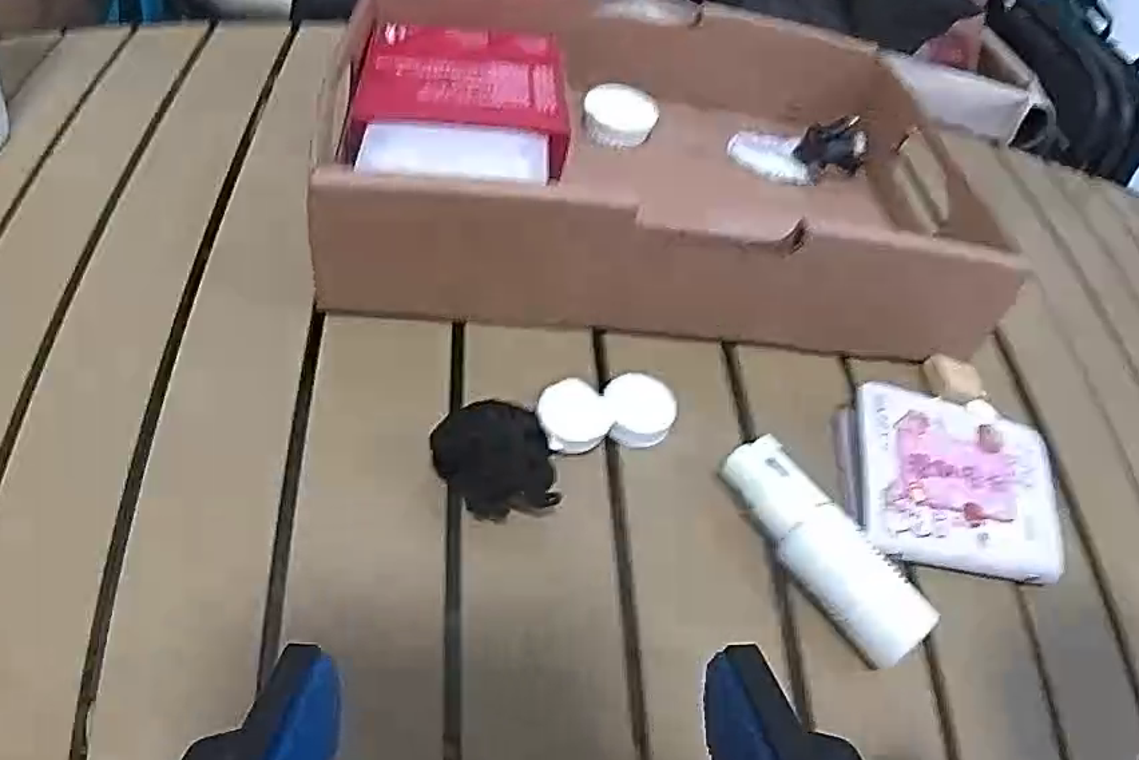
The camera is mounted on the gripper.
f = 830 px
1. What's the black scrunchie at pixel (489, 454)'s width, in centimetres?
3.9 centimetres
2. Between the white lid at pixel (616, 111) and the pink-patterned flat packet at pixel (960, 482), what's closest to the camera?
Going with the pink-patterned flat packet.
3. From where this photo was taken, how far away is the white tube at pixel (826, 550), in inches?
10.4 inches.
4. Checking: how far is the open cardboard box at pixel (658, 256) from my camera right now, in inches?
Depth: 11.9 inches.
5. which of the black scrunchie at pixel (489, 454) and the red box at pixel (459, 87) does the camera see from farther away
The red box, I'd say.
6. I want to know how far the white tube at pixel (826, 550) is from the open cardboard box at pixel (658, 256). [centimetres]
My estimate is 12.5 centimetres.
